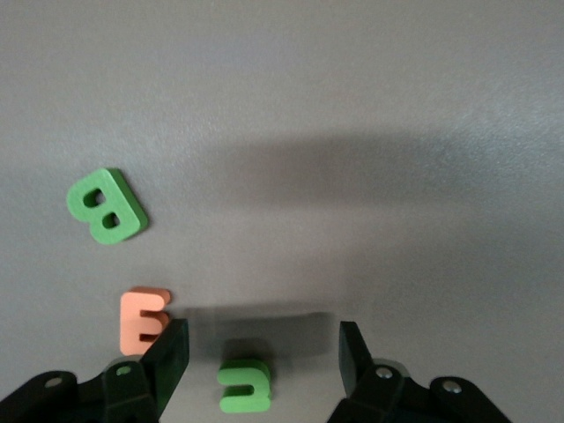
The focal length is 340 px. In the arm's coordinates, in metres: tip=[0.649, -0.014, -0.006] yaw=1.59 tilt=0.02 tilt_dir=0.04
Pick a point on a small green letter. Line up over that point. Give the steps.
Small green letter: at (244, 386)
Spot straight below the gripper: (263, 344)
Gap right in the picture ~ -0.009 m
Gap up in the picture ~ -0.021 m
Picture right, in the arm's axes = (cos(yaw), sin(yaw)) = (cos(1.59), sin(1.59)) = (-0.019, 1.000)
Picture up, in the arm's axes = (-sin(yaw), cos(yaw)) = (-1.000, -0.019)
Move = gap right * picture right + gap up * picture up = -0.009 * (-0.019, 1.000) + (-0.021) * (-1.000, -0.019) = (0.021, -0.009) m
Goal = tip + move = (0.649, -0.014) + (0.021, -0.009) = (0.670, -0.023) m
Distance to move = sqrt(0.021**2 + (-0.009)**2) = 0.023 m
Already lined up (within 0.02 m)? 0.023 >= 0.02, so no
